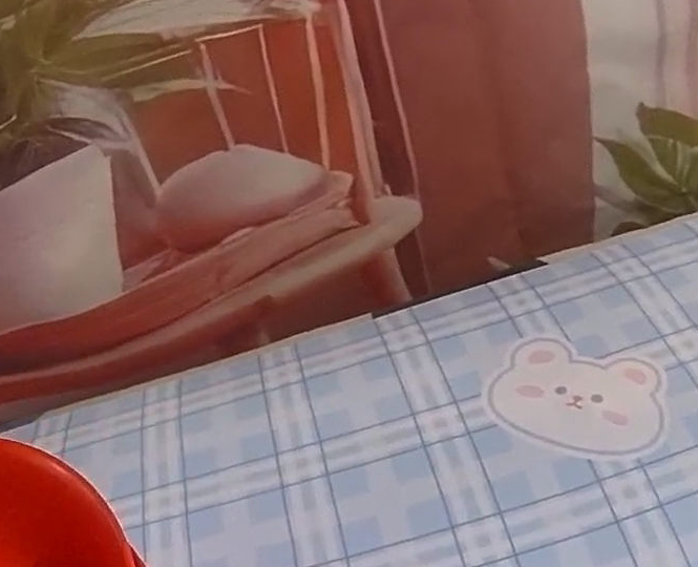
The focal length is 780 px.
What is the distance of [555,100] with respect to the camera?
0.42m

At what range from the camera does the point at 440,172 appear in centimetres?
43.7

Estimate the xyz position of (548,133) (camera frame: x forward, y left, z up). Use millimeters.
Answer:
(434, -116, 87)

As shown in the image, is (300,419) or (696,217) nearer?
(300,419)

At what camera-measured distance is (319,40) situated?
1.201 feet

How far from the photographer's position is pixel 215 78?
36.1 centimetres

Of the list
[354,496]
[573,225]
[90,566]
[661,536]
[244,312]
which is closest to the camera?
[90,566]

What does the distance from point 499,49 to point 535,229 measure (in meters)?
0.12

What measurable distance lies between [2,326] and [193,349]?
0.11 m

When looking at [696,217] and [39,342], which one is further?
[39,342]

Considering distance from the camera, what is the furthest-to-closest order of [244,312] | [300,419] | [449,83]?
[244,312], [449,83], [300,419]

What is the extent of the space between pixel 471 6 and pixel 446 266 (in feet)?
0.53

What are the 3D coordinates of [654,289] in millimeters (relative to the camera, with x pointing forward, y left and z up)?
(307, -127, 3)

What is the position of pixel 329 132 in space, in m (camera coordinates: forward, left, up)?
(0.401, 0.008, 0.077)

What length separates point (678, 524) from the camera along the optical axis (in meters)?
0.22

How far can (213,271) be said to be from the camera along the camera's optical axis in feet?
1.38

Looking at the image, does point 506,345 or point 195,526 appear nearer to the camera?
point 195,526

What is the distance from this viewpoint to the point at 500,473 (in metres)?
0.25

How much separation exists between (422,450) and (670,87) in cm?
29.4

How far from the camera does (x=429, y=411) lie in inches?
11.00

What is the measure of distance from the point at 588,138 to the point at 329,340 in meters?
0.22

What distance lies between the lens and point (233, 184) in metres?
0.40

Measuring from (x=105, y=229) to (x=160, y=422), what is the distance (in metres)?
0.13
